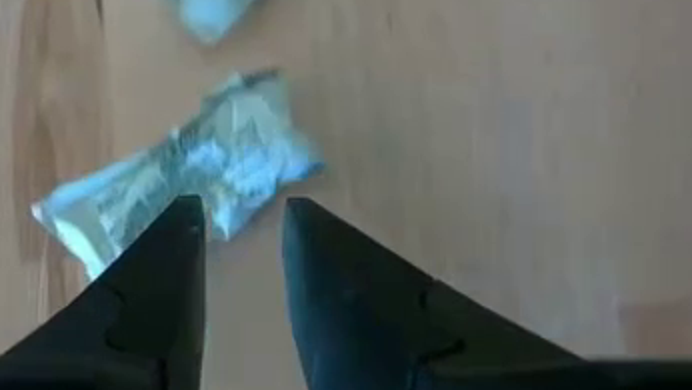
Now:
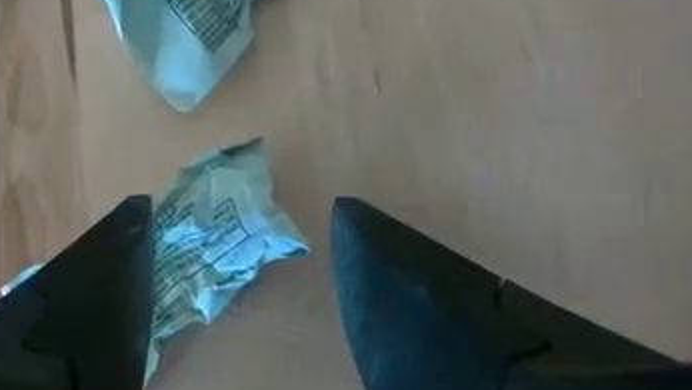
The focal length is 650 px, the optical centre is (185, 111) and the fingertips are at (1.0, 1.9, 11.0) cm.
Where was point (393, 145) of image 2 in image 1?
[402, 73]
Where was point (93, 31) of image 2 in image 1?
out of view
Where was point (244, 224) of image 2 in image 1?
[263, 147]
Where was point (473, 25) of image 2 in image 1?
out of view
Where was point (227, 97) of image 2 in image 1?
[247, 29]
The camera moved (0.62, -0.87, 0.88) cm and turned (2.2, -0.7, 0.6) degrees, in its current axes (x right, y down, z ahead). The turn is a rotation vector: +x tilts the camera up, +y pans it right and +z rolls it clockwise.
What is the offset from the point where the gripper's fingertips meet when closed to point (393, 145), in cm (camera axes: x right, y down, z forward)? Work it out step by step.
Same point in image 1: (402, 73)
Lens distortion: small
With the camera's turn undone = (402, 73) rotated by (-2.2, 0.7, -0.6) degrees = (410, 96)
Parallax in y = 96 - 145 = -49 px
Pixels from centre = 96 - 111 = -15 px
Depth = (focal length × move down - pixels from centre × move ahead) / parallax = (650 × (-0.87) - (-15) × 0.88) / (-49) = (-565.5 - (-13.2)) / (-49) = -552.3 / (-49) = 11.3 cm
Right of the camera = (x - centre x) × depth / focal length = (393 - 185) × 11.3 / 650 = 3.6 cm
Down from the camera = (y - centre y) × depth / focal length = (145 - 111) × 11.3 / 650 = 0.6 cm
Offset = (right, down, depth) - fingertips = (3.6, 0.6, 11.3) - (1.0, 1.9, 11.0) = (2.6, -1.3, 0.3) cm
Between the fingers? maybe
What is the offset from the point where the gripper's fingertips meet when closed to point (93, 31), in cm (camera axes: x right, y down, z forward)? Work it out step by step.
Same point in image 1: out of view, so can't triangulate
Depth ≈ 13.4 cm
Right of the camera = (x - centre x) × depth / focal length = (93 - 185) × 13.4 / 650 = -1.9 cm
Down from the camera = (y - centre y) × depth / focal length = (31 - 111) × 13.4 / 650 = -1.6 cm
Offset = (right, down, depth) - fingertips = (-1.9, -1.6, 13.4) - (1.0, 1.9, 11.0) = (-2.9, -3.5, 2.4) cm
Between the fingers? no
